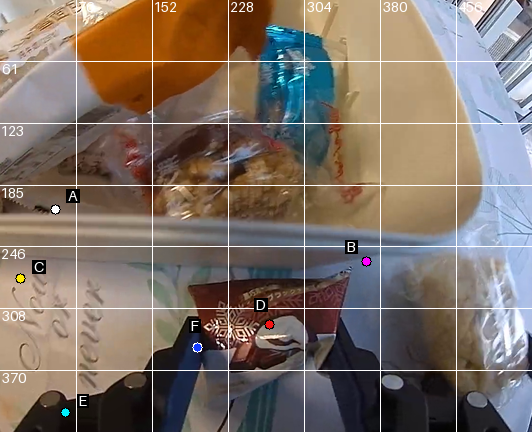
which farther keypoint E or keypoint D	keypoint D
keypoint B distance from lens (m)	0.117
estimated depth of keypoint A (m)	0.108
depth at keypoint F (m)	0.092
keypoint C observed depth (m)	0.100
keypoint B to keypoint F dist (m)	0.074
